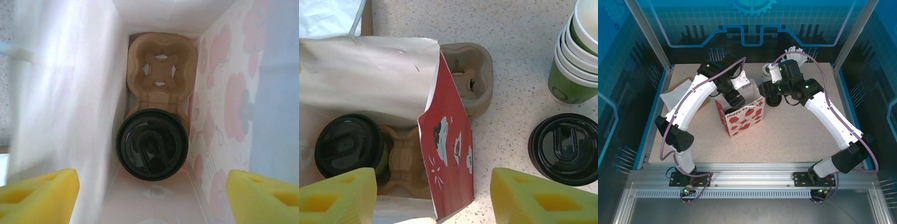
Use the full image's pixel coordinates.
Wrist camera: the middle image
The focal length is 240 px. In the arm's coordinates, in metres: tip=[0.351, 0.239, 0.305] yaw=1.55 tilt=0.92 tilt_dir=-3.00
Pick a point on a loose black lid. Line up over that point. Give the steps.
Loose black lid: at (570, 149)
Where the gripper would land: (468, 193)
Gap right in the image ≈ 0.134 m
Gap up in the image ≈ 0.054 m
Image right, in the arm's axes = (cos(yaw), sin(yaw)) = (cos(1.55), sin(1.55)) = (0.021, 1.000)
Image up, in the arm's axes = (-sin(yaw), cos(yaw)) = (-1.000, 0.021)
Move = gap right × image right + gap up × image up = 0.134 × (0.021, 1.000) + 0.054 × (-1.000, 0.021) = (-0.051, 0.135) m
New position = tip + move = (0.351, 0.239) + (-0.051, 0.135) = (0.300, 0.374) m
Distance to move = √((-0.051)² + 0.135²) = 0.144 m
Already lined up (within 0.02 m)? 0.144 ≥ 0.02, so no
